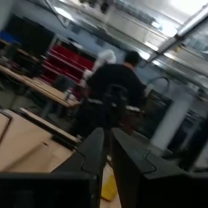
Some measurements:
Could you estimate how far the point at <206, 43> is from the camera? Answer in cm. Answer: Its depth is about 381.5 centimeters.
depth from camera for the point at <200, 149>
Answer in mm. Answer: About 748 millimeters.
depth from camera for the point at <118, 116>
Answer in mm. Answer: 616 millimeters or so.
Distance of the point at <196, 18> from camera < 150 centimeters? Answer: No.
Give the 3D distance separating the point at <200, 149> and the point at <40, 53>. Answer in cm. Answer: About 417.2 centimeters apart.
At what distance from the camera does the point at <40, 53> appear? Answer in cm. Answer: It's about 424.3 centimeters away.
